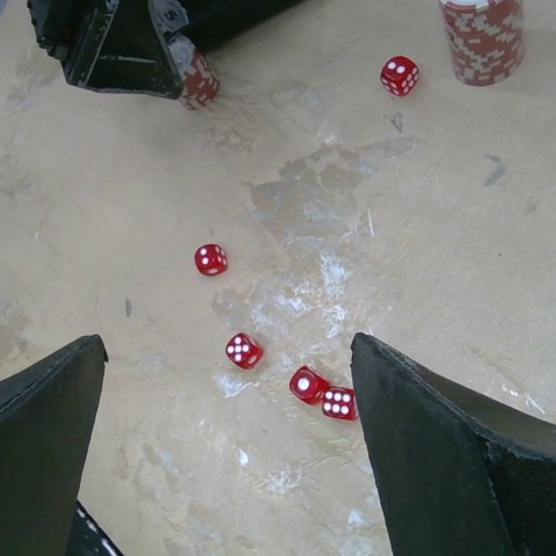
Input: The red die at (x=401, y=72) — how far ahead of the fingertips along the approach axis? Use mm.
Output: About 231 mm.
Input: My fingers vs the red die at (x=401, y=72): how far apart, left to right? Use mm.
Output: Right 112 mm.
